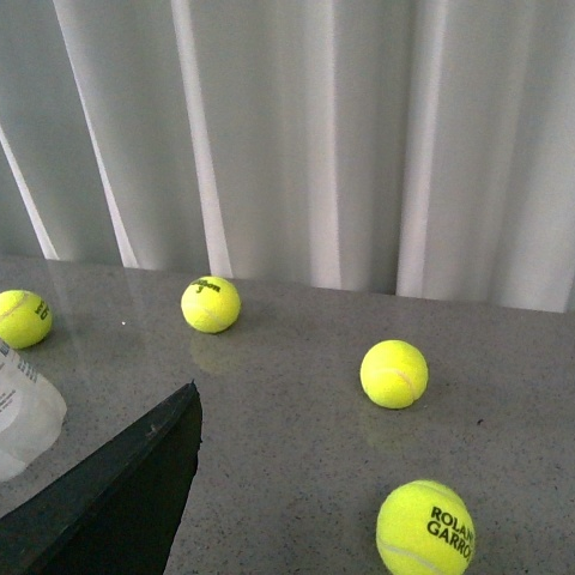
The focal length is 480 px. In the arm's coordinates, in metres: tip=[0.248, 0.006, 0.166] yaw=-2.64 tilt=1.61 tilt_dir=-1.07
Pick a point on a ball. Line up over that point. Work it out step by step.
Ball: pixel (425, 527)
Where the gripper would land: below the picture
Gap right in the picture ≈ 0.035 m
Gap up in the picture ≈ 0.128 m
Picture right, in the arm's axes = (cos(yaw), sin(yaw)) = (cos(-2.64), sin(-2.64)) = (-0.877, -0.481)
Picture up, in the arm's axes = (-sin(yaw), cos(yaw)) = (0.481, -0.877)
Move = gap right × picture right + gap up × picture up = 0.035 × (-0.877, -0.481) + 0.128 × (0.481, -0.877) = (0.031, -0.129) m
Target = tip + move = (0.248, 0.006) + (0.031, -0.129) = (0.279, -0.123) m
Length of the move = √(0.031² + (-0.129)²) = 0.133 m
Lined up to begin with (within 0.02 m)? 0.133 ≥ 0.02, so no
